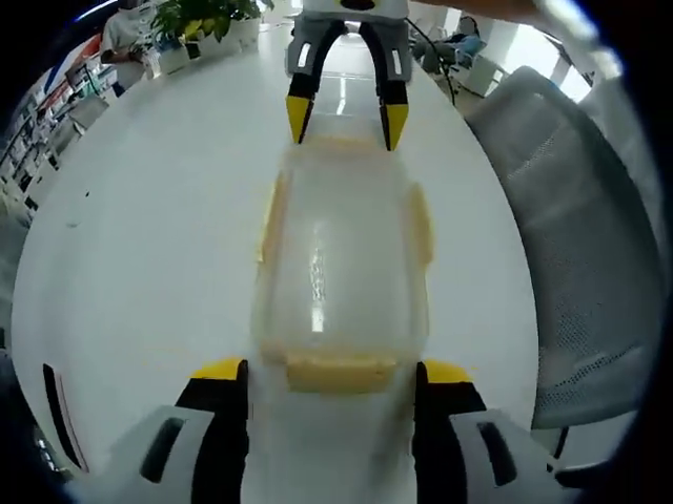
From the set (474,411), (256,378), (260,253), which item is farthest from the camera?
(260,253)

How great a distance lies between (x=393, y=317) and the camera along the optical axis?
137mm

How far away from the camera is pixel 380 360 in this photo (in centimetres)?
12.5

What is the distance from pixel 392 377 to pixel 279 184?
0.168m

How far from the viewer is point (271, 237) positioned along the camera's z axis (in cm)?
15.4

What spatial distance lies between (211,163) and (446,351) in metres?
0.262

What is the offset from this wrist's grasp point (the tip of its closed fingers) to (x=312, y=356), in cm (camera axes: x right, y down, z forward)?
(-1.0, 0.8, 0.0)

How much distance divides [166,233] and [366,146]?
205 mm

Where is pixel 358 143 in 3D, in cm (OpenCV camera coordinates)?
(2.4, -11.7, 20.1)

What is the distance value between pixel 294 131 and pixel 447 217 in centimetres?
15.3

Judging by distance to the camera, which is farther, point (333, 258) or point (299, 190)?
point (299, 190)

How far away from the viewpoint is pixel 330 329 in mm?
132

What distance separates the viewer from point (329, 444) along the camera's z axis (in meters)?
0.102

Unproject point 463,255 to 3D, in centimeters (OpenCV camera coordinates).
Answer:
(10.4, -0.3, 15.8)

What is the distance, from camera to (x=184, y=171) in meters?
0.181

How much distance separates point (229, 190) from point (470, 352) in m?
0.231

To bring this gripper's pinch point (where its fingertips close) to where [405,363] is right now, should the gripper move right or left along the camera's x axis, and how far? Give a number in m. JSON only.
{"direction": "right", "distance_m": 0.048}

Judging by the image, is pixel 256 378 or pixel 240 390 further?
pixel 256 378

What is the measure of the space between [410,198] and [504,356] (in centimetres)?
15.6

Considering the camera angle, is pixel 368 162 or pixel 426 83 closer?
pixel 368 162

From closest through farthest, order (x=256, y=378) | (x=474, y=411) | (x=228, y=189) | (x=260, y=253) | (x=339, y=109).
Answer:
(x=474, y=411)
(x=256, y=378)
(x=260, y=253)
(x=228, y=189)
(x=339, y=109)

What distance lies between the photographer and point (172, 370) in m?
0.111

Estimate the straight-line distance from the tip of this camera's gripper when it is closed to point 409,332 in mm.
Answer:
52

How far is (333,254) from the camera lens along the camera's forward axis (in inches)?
5.97

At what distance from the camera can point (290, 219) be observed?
0.528 feet

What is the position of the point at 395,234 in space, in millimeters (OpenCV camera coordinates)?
(46, -18, 161)

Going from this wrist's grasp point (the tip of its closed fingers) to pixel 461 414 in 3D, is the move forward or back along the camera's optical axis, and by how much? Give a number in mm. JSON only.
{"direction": "back", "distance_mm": 66}
